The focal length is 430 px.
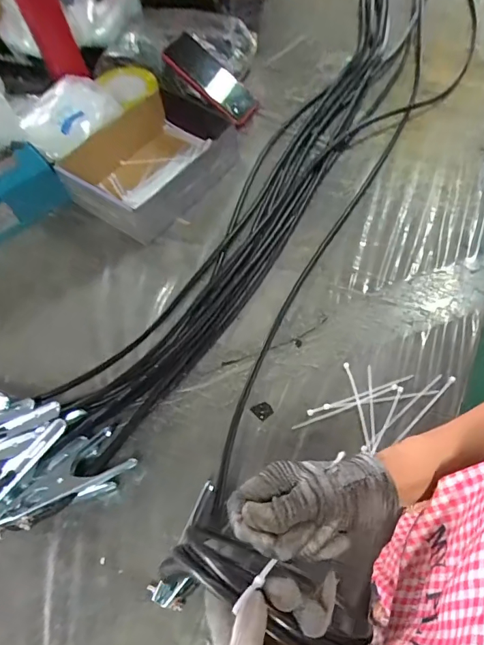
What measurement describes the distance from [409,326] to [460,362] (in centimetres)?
8.4

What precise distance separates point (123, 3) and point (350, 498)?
3.407 feet

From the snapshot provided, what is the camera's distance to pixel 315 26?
110.2 cm

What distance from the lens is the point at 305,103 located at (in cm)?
91.7

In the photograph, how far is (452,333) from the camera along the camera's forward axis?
0.577 metres

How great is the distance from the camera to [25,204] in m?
0.766

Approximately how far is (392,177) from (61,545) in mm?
722

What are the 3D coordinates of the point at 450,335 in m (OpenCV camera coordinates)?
(0.292, 0.021, 0.576)

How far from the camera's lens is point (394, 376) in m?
0.549

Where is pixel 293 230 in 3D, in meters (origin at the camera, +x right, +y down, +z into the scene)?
(0.087, -0.132, 0.708)

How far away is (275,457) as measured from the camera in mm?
512

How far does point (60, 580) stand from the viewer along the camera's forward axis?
0.448 metres

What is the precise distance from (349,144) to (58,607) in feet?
2.660

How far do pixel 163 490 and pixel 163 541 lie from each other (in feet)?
0.194

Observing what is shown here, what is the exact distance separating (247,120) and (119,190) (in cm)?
27.3

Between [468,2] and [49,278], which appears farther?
[468,2]

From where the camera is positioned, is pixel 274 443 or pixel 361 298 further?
pixel 361 298

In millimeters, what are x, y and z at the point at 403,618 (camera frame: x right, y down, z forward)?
(112, 204, 253)

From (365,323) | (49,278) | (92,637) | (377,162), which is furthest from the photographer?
(377,162)

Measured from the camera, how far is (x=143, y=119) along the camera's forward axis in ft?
3.102

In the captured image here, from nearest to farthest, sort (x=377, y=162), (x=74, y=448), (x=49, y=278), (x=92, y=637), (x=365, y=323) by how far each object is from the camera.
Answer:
(x=92, y=637) < (x=74, y=448) < (x=365, y=323) < (x=49, y=278) < (x=377, y=162)

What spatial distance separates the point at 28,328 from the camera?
0.662 meters
